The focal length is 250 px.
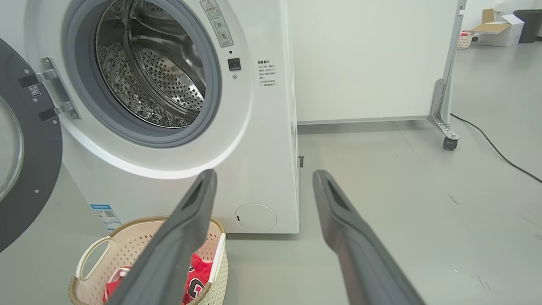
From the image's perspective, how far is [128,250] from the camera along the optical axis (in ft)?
1.803

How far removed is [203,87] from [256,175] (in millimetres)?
416

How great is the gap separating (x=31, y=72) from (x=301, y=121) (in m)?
0.908

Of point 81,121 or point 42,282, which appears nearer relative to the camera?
point 81,121

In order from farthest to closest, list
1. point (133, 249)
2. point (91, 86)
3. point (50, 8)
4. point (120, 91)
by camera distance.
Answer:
1. point (120, 91)
2. point (133, 249)
3. point (91, 86)
4. point (50, 8)

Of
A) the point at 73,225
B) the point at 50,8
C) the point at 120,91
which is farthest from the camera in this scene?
the point at 73,225

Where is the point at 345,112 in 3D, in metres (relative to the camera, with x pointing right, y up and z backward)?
(0.316, 0.170, -1.074)

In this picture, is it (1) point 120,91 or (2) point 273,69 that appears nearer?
(2) point 273,69

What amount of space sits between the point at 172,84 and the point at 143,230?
474 millimetres

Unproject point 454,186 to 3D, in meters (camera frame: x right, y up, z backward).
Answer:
(0.551, -0.103, -0.767)

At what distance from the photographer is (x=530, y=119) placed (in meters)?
1.073

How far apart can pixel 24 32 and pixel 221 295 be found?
0.613 meters

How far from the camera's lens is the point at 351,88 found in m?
1.015

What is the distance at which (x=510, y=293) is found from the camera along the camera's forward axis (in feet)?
1.578

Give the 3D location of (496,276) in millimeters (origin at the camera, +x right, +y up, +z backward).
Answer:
(465, -255, -516)

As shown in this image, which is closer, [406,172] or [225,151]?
[225,151]

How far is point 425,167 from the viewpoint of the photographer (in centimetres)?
86.5

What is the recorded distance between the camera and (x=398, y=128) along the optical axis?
3.713ft

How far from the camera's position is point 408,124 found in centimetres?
115.7

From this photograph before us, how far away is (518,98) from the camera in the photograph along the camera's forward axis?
4.180 ft

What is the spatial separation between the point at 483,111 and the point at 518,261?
0.898 m

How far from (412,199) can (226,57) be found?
2.134 feet

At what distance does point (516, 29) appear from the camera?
7.499ft
